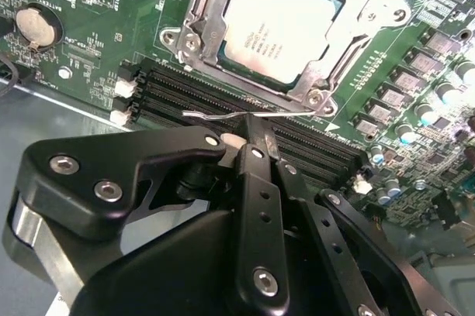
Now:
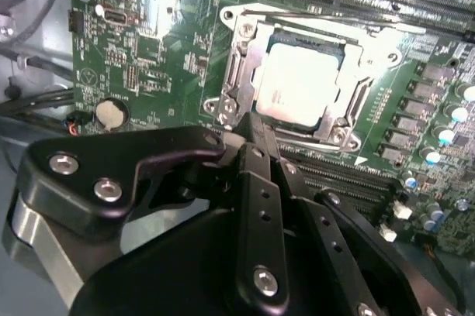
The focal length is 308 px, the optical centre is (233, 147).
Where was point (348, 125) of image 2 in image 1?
[328, 87]
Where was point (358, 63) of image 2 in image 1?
[358, 16]
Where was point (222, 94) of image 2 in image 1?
[184, 25]
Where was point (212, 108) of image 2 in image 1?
[170, 40]
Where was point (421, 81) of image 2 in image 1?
[422, 51]
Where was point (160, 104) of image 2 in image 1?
[104, 24]
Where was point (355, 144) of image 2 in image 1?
[330, 109]
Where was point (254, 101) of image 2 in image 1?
[224, 41]
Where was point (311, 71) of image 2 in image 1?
[299, 16]
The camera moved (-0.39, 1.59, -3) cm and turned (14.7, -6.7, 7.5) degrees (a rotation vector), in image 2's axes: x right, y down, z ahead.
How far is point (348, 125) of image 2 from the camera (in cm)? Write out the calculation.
In image 1: (328, 87)
Lens distortion: small
Corrected for the turn = (328, 87) rotated by (-14.7, 6.7, -7.5) degrees = (363, 151)
Disparity in y = 151 - 125 = 26 px
Pixels from centre = 151 - 147 = 4 px
Depth = (focal length × move down - pixels from centre × move ahead) / disparity = (308 × 1.59 - 4 × (-3)) / 26 = (489.72 - (-12)) / 26 = 501.72 / 26 = 19.3 cm
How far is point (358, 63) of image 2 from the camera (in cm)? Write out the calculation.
In image 1: (358, 16)
Lens distortion: small
Corrected for the turn = (358, 16) rotated by (-14.7, 6.7, -7.5) degrees = (377, 81)
Disparity in x = 377 - 358 = 19 px
Pixels from centre = 377 - 233 = 144 px
Depth = (focal length × move right - pixels from centre × move ahead) / disparity = (308 × (-0.39) - 144 × (-3)) / 19 = (-120.12 - (-432)) / 19 = 311.88 / 19 = 16.4 cm
